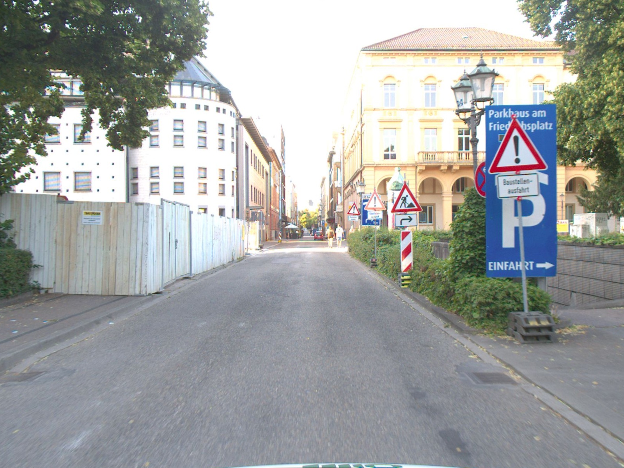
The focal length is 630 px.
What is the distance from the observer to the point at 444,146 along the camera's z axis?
2342 inches

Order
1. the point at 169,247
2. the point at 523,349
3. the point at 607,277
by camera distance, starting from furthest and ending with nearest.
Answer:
the point at 169,247, the point at 607,277, the point at 523,349

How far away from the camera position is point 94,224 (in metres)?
14.2

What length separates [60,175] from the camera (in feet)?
166

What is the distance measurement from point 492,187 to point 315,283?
8.91 meters

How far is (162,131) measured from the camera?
50709 millimetres

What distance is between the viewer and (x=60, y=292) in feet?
46.6

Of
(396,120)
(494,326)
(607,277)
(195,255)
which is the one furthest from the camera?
(396,120)

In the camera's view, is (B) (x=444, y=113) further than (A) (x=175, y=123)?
Yes

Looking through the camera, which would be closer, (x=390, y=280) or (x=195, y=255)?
(x=390, y=280)

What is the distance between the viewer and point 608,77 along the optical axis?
2082 cm

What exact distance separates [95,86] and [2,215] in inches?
182

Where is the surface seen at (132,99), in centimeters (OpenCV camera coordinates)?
(-473, -339, 1667)

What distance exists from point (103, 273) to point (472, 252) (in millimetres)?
8219

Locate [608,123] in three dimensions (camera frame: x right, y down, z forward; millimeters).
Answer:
(9767, -3451, 20564)

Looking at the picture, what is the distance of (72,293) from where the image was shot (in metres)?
14.2

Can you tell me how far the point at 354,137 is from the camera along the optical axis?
70.6 metres

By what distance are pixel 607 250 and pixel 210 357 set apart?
37.6ft

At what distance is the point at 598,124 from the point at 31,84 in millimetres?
17720

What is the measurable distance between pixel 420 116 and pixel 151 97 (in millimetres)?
45788

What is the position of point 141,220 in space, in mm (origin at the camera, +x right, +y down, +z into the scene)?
(-3849, -289, 14238)

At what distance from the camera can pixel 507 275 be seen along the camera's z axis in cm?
1006
